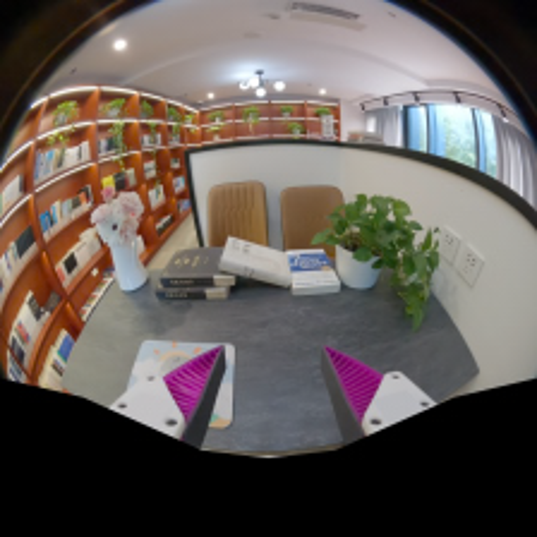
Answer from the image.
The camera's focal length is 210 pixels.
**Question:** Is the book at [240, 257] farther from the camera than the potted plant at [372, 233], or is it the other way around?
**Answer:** The book.

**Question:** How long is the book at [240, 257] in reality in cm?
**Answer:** 20.4 cm end to end.

